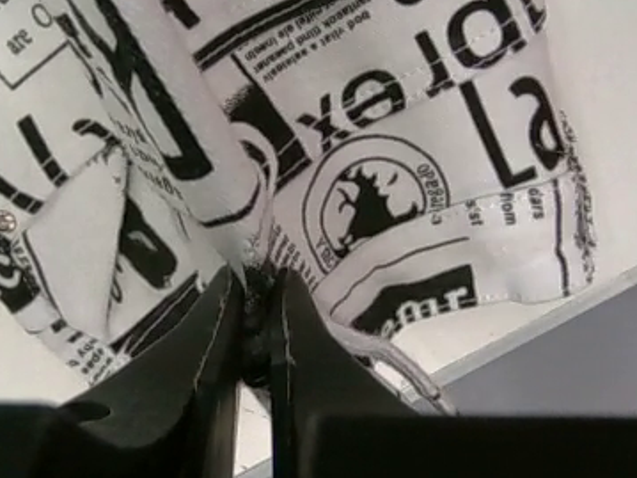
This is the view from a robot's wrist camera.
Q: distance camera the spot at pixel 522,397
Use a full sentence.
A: The depth of the spot at pixel 522,397 is 0.294 meters.
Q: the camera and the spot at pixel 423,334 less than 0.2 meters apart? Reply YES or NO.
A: NO.
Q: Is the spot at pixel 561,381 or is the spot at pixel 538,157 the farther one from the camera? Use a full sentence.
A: Depth comparison of the spot at pixel 561,381 and the spot at pixel 538,157: the farther is the spot at pixel 561,381.
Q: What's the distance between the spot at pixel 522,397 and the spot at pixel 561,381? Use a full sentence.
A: A string stretched from the spot at pixel 522,397 to the spot at pixel 561,381 would measure 0.017 meters.
